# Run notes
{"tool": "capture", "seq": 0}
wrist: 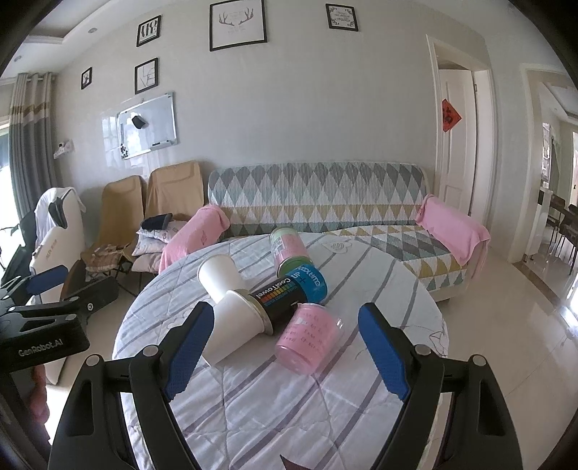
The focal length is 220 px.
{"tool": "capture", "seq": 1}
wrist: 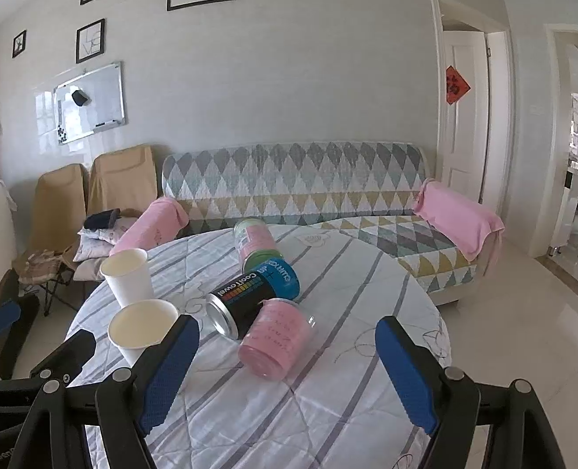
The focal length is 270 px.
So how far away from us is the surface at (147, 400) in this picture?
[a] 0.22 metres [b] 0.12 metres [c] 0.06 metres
c
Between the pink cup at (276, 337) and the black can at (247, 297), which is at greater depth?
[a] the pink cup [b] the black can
b
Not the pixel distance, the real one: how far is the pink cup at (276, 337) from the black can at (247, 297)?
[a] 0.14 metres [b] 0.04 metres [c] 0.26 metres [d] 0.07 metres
d
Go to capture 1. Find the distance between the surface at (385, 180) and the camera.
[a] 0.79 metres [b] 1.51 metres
b
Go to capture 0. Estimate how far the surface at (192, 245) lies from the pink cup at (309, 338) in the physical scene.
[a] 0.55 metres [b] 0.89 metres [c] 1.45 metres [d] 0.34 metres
b
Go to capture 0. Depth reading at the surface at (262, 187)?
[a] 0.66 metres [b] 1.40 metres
b
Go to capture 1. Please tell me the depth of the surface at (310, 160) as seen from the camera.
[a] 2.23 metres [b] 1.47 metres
b
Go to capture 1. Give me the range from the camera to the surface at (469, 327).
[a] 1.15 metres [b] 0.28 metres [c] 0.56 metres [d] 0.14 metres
a
